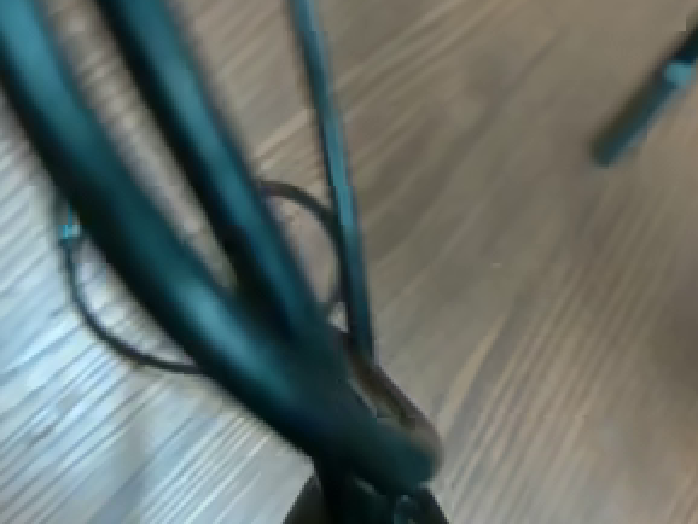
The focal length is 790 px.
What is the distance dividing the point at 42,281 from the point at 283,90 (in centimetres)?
16.4

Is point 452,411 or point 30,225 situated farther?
point 452,411

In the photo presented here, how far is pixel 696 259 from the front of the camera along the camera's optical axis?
1.708ft

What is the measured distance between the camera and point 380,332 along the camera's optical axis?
42.1 centimetres

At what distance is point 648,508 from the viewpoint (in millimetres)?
455

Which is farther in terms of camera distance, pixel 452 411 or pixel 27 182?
pixel 452 411

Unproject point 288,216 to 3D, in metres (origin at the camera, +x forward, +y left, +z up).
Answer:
(0.417, 0.031, 0.024)

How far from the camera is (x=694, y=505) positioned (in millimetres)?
467

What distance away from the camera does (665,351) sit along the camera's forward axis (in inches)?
19.29

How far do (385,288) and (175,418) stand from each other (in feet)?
0.43

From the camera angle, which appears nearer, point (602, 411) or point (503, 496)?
point (503, 496)

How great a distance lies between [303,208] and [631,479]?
0.812ft

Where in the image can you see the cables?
(172,153)

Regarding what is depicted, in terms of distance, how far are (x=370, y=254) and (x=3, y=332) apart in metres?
0.19

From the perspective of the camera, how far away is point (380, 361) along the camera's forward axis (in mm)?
417

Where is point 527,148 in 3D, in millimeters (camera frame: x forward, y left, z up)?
(491, -113, 72)

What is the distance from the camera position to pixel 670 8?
0.58m

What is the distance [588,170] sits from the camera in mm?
505
